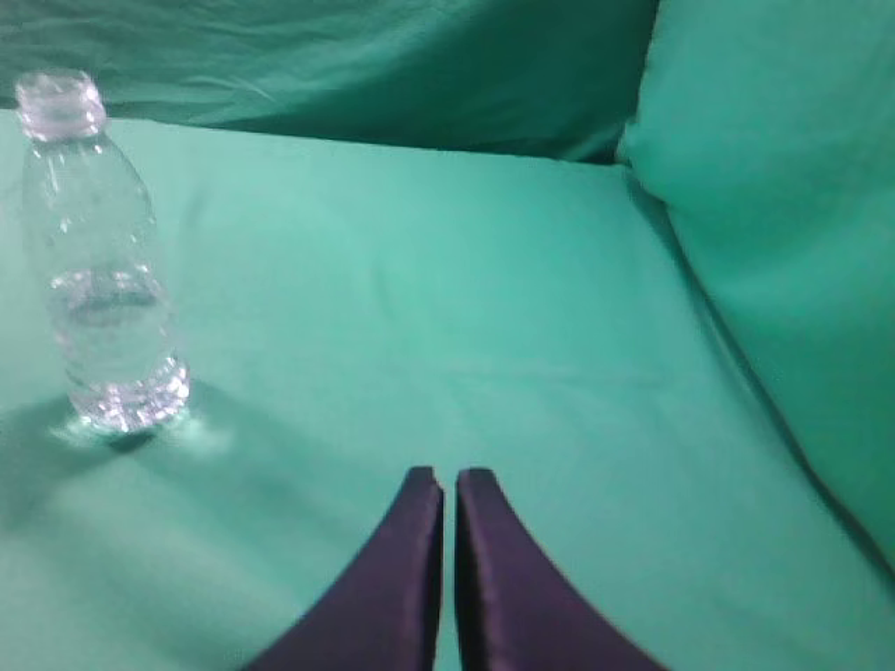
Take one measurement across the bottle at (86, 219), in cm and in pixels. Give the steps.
Physical size: about 17.8 cm
Endpoints: (54, 72), (134, 431)
Size in the image = sqrt((134 - 54)^2 + (431 - 72)^2) = 368 px
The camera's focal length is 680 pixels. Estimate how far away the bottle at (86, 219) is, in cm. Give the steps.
Distance from the camera = focal length * physical size / size in the image = 680 * 17.8 / 368 = 32.9 cm
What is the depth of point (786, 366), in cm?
38.9
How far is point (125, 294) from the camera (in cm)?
31.9
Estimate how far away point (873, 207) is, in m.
0.327
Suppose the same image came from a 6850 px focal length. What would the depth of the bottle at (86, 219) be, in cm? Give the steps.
Distance from the camera = focal length * physical size / size in the image = 6850 * 17.8 / 368 = 331.3 cm
